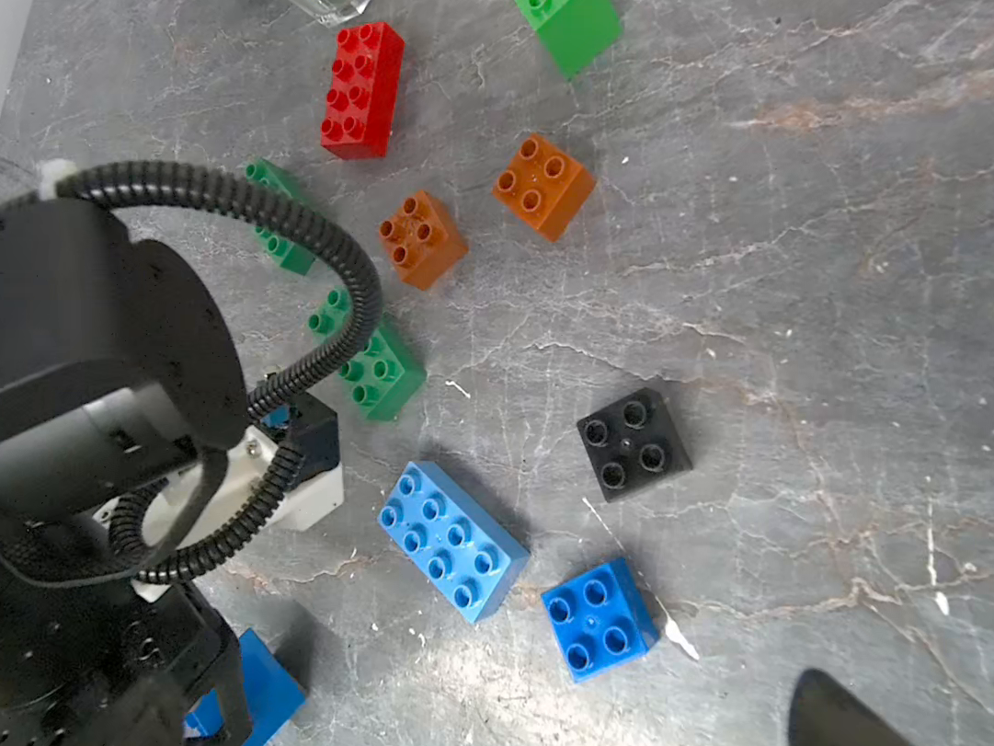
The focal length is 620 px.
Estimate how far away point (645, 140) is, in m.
0.269
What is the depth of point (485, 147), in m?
0.310
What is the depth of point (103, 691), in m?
0.200
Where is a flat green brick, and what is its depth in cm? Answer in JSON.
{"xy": [382, 372], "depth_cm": 29.8}
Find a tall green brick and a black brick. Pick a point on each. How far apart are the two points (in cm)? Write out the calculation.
Tall green brick: at (561, 4), depth ≈ 25.6 cm
Black brick: at (634, 445), depth ≈ 23.2 cm
Difference across the image ≈ 16.9 cm
Depth difference = 25.6 - 23.2 = 2.4 cm
Distance = √(difference across the image² + depth difference²) = √(16.9² + 2.4²) = 17.1 cm
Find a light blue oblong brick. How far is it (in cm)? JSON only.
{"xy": [451, 542], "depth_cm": 26.0}
